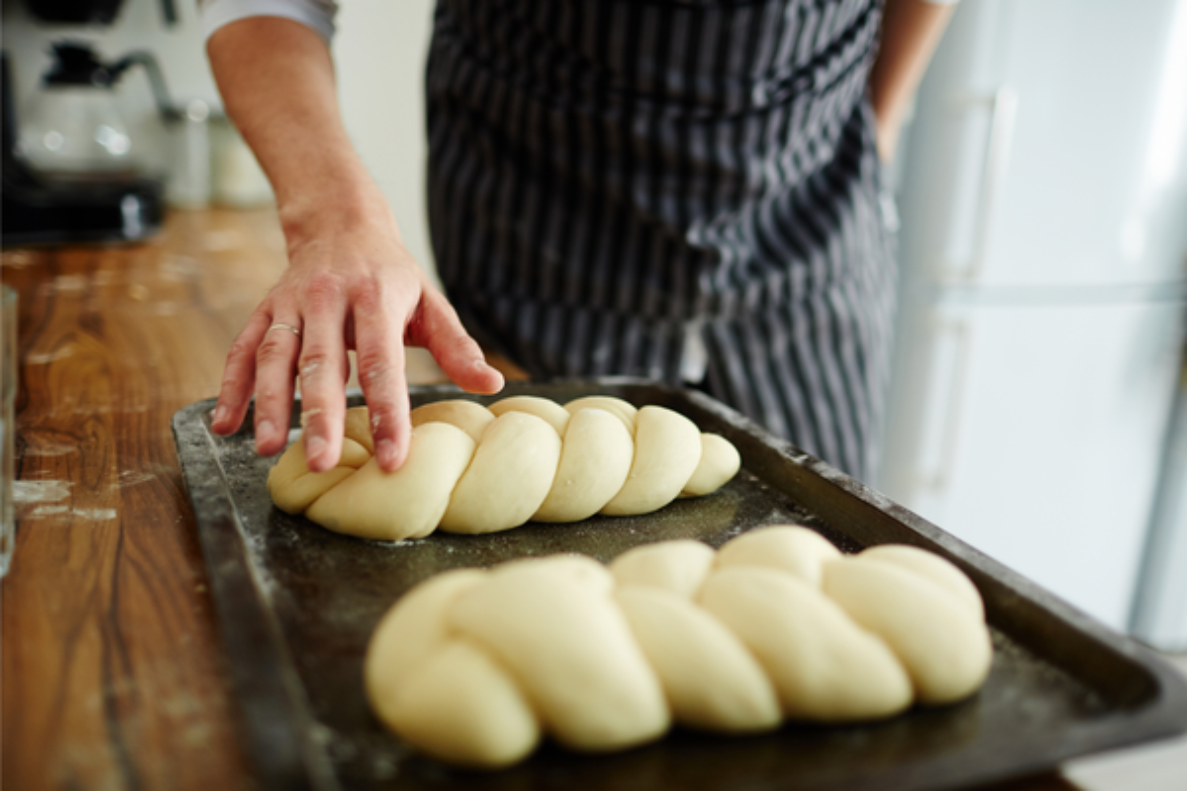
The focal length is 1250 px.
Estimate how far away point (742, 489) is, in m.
0.72
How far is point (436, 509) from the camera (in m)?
0.64
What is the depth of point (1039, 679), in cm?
53.9
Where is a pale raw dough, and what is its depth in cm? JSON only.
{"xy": [673, 643], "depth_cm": 50.5}
